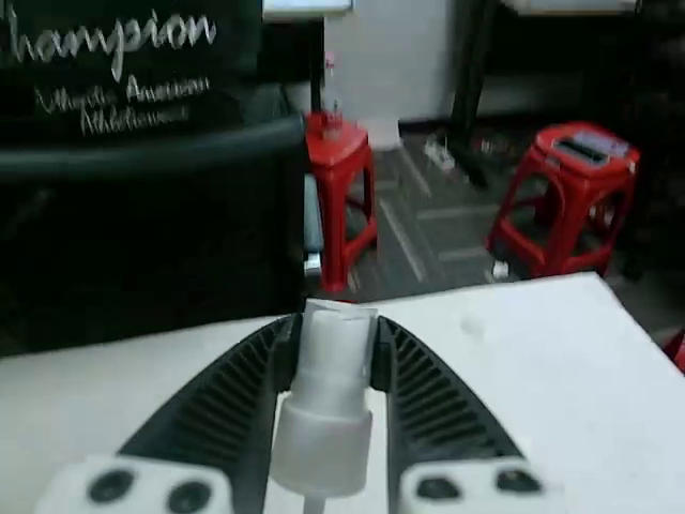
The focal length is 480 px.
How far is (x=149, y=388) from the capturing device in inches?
18.45

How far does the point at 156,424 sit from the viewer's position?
89 millimetres

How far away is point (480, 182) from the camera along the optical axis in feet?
6.782

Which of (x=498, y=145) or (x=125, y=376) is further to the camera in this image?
(x=498, y=145)

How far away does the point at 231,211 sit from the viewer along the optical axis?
0.597m

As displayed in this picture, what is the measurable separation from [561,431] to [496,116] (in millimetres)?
2117

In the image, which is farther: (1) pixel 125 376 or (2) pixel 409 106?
(2) pixel 409 106

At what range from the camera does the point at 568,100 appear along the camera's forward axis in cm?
236.9

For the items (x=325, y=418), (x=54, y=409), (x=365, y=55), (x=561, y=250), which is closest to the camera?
(x=325, y=418)

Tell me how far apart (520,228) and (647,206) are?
1.366ft

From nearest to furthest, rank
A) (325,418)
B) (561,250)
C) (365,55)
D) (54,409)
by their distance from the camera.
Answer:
(325,418) < (54,409) < (561,250) < (365,55)

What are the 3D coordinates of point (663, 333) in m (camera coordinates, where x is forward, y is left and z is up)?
(1.520, -0.979, -0.239)

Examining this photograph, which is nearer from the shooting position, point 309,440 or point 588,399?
point 309,440

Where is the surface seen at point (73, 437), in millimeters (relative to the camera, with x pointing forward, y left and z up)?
(431, 247, -160)

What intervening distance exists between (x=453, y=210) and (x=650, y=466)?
1.542 m

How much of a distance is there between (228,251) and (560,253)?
4.059 ft

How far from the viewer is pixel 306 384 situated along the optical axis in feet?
0.418

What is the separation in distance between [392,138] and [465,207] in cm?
58.1

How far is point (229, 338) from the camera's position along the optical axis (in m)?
0.514

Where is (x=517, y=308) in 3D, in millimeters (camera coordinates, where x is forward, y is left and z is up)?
(561, -193, -60)

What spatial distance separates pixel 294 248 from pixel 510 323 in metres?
0.295

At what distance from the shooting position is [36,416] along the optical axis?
0.445 meters

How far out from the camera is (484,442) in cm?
8.7
